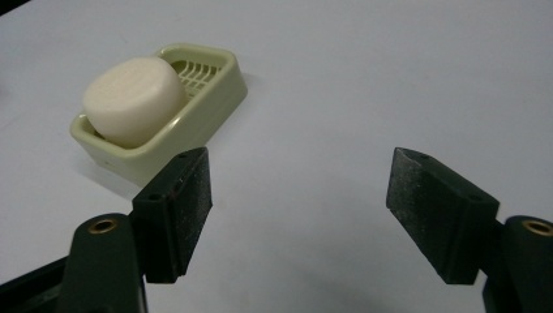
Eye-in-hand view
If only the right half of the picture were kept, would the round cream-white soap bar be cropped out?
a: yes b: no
a: yes
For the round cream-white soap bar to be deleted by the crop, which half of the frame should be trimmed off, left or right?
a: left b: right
a: left
